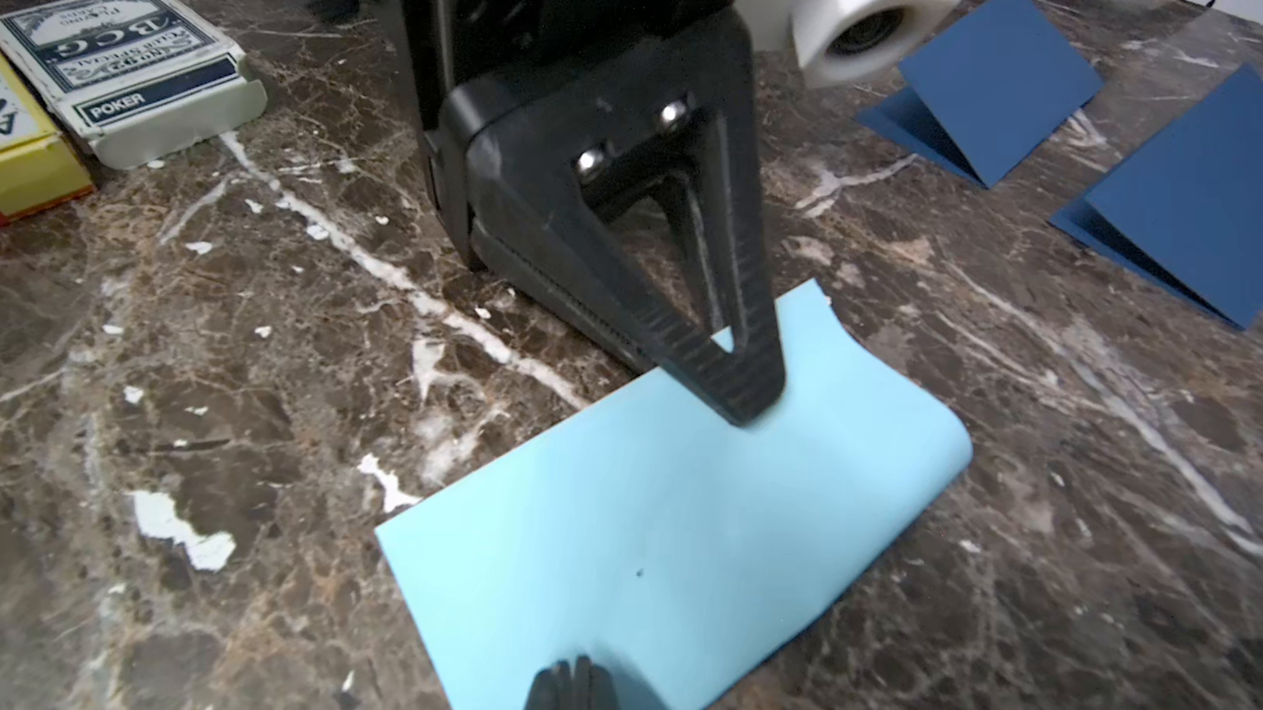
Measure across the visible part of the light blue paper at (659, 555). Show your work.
Actual span ≈ 12.2 cm
Opposite edges: (440, 681), (936, 398)
Span in the image = √((936 - 440)² + (681 - 398)²) = 571 px
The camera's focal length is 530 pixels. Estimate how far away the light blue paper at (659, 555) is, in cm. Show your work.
Depth = focal length × actual span / span in the image = 530 × 12.2 / 571 = 11.3 cm
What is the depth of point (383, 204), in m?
0.185
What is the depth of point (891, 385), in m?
0.124
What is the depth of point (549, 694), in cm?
8.2
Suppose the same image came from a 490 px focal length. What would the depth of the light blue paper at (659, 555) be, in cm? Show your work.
Depth = focal length × actual span / span in the image = 490 × 12.2 / 571 = 10.5 cm
